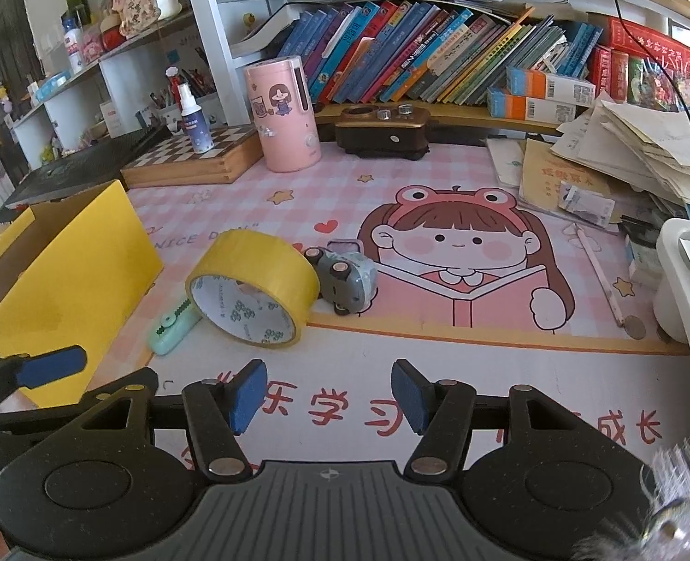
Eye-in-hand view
The camera sees point (489, 437) at a depth of 7.0 inches.
By my estimate, point (146, 26) is 17.1 inches from the camera.
Of point (279, 380) and point (413, 131), the camera is closer to point (279, 380).
Seen from the camera, point (319, 445) lies at a depth of 7.7 inches.
In camera coordinates, point (606, 172) has a depth of 13.2 inches.
